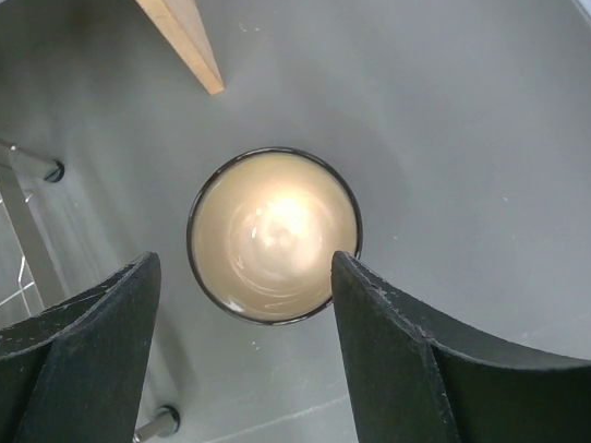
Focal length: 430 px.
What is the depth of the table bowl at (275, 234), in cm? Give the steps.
True size ≈ 12.1 cm
Edges: (226, 310), (318, 158)
Apparent size = √((318 - 226)² + (310 - 158)²) = 178 px
Distance = focal length × true size / apparent size = 430 × 12.1 / 178 = 29.2 cm
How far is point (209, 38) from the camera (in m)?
0.417
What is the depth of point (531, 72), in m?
0.337
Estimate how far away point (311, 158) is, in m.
0.299
